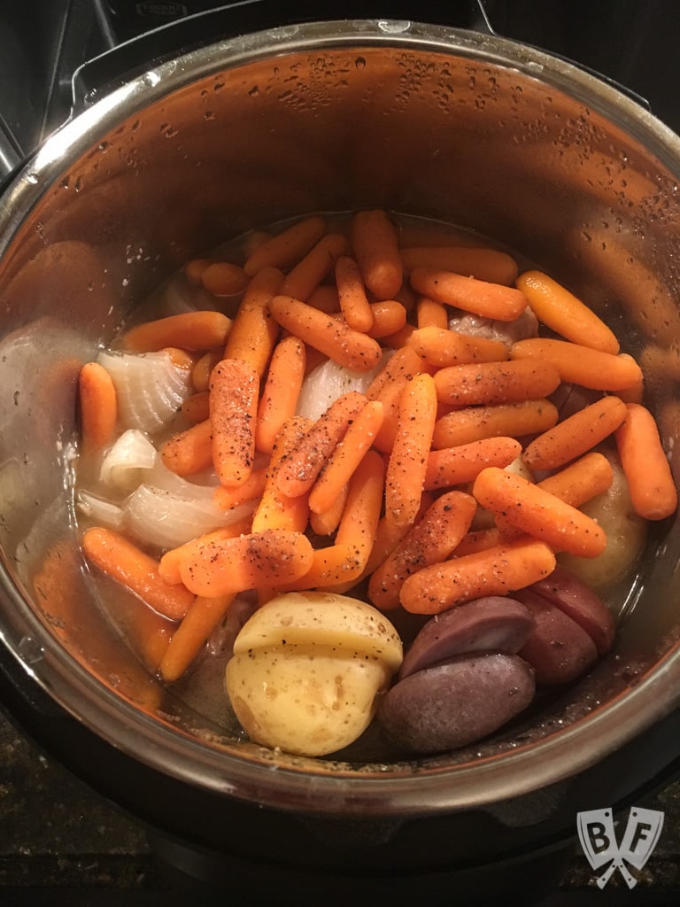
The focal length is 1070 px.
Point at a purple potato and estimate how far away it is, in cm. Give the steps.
Location: (456, 701)
Opposite edges: (383, 726), (532, 676)
Apparent size = √((532 − 383)² + (726 − 676)²) = 157 px
Physical size ≈ 5.1 cm
Distance from the camera = focal length × physical size ÷ apparent size = 1070 × 5.1 ÷ 157 = 34.8 cm
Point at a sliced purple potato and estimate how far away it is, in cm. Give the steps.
Location: (470, 633)
Opposite edges: (405, 655), (530, 613)
Apparent size = √((530 − 405)² + (655 − 613)²) = 132 px
Physical size ≈ 4.4 cm
Distance from the camera = focal length × physical size ÷ apparent size = 1070 × 4.4 ÷ 132 = 35.7 cm
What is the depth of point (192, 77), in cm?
40.4
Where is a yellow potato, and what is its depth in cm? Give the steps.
Location: (310, 670)
Opposite edges: (241, 723), (384, 617)
Apparent size = √((384 − 241)² + (723 − 617)²) = 178 px
Physical size ≈ 6.0 cm
Distance from the camera = focal length × physical size ÷ apparent size = 1070 × 6.0 ÷ 178 = 36.1 cm
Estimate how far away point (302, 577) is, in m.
0.384
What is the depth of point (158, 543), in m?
0.413
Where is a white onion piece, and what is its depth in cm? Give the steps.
Location: (175, 516)
Opposite edges: (125, 515), (251, 513)
Apparent size = √((251 − 125)² + (515 − 513)²) = 126 px
Physical size ≈ 4.8 cm
Distance from the camera = focal length × physical size ÷ apparent size = 1070 × 4.8 ÷ 126 = 40.8 cm
